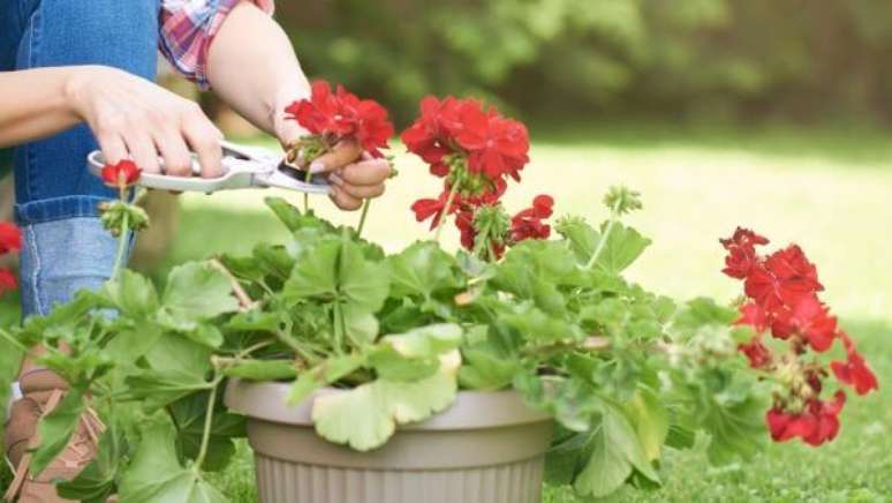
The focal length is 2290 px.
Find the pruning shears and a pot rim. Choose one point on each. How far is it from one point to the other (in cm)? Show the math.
Pruning shears: at (234, 174), depth ≈ 184.4 cm
Pot rim: at (446, 419), depth ≈ 169.1 cm
Offset across the image ≈ 25.2 cm
Depth offset = 184.4 − 169.1 = 15.3 cm
Distance = √(offset across the image² + depth offset²) = √(25.2² + 15.3²) = 29.5 cm
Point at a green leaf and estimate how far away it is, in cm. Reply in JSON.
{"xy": [380, 408], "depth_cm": 166.6}
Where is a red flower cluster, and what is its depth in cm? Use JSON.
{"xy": [802, 329], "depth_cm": 174.7}
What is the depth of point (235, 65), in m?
2.224
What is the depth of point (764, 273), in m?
1.908
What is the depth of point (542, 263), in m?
1.791
